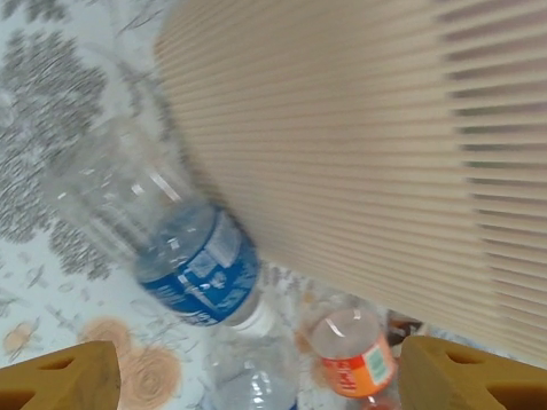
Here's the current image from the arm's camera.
forward gap from the fingertips along the tool axis to the blue label near [193, 262]: 13.0 centimeters
L/R of the blue label near [193, 262] w.r.t. gripper: Left
